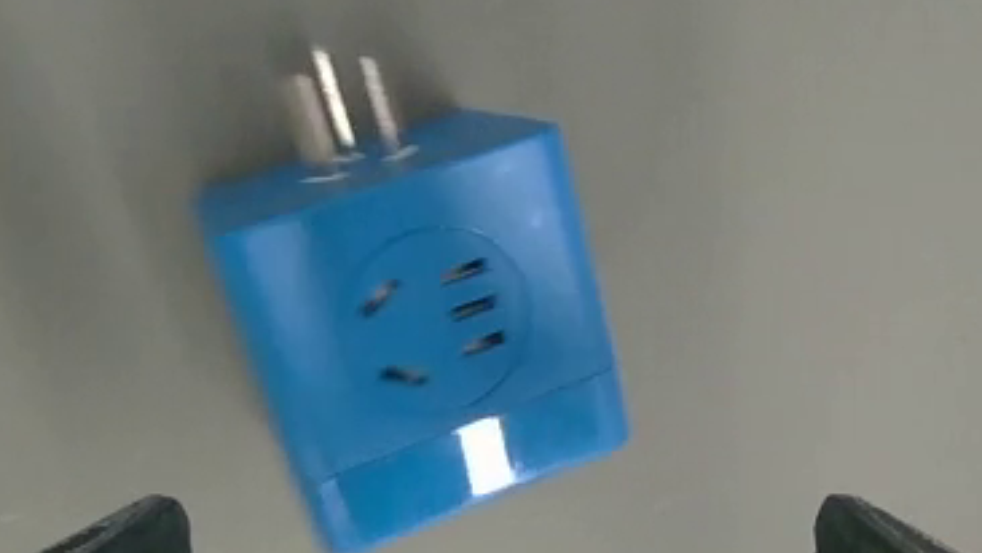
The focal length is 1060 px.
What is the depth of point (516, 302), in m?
0.17
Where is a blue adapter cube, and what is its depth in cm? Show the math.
Location: (433, 326)
Endpoints: (240, 335), (579, 215)
Size in pixels = sqrt((579 - 240)^2 + (335 - 215)^2) = 360 px
Real size ≈ 5.8 cm
Depth = focal length * real size / size in pixels = 1060 * 5.8 / 360 = 17.1 cm
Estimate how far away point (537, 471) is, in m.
0.18
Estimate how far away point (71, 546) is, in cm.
11.9
